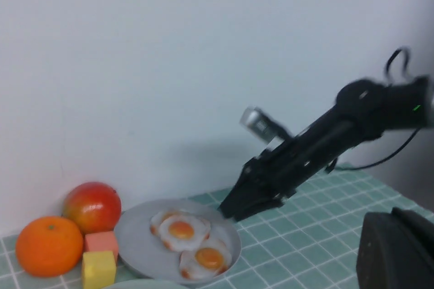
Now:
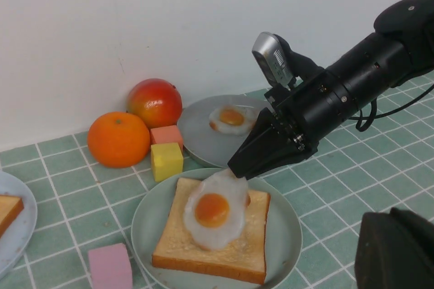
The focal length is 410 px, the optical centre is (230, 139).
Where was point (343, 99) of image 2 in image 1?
moved
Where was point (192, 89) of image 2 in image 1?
[134, 193]
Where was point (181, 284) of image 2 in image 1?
out of view
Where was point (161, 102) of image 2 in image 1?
[99, 206]
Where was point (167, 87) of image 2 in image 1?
[108, 191]
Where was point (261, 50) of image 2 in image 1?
moved
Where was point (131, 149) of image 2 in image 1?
[62, 257]
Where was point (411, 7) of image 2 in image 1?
moved
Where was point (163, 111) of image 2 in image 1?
[101, 216]
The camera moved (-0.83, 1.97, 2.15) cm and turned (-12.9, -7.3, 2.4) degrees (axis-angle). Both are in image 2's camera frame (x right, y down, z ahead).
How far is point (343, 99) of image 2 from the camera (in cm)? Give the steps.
In image 1: it moved, so can't triangulate
Depth ≈ 37.7 cm
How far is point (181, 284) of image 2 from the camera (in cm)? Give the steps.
In image 1: out of view, so can't triangulate
Depth ≈ 40.4 cm
